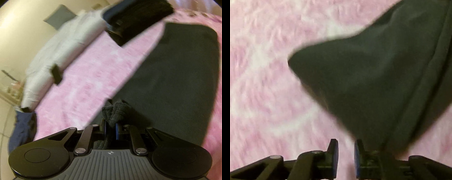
(1) Is the camera more than 20 cm away from the dark grey garment at (402, 67)?
(1) Yes
(2) No
Solution: (1)
(2) What's the distance from my viewpoint to the pink fuzzy blanket at (261, 57)?
(1) 5.4 cm
(2) 17.7 cm
(3) 9.8 cm
(4) 32.0 cm
Solution: (4)
(3) Which is further into the scene, point (405, 87) or point (337, 25)?
(1) point (405, 87)
(2) point (337, 25)
Solution: (2)
(4) dist the dark grey garment at (402, 67) to the pink fuzzy blanket at (261, 57)?
(1) 11.5 cm
(2) 23.8 cm
Solution: (2)
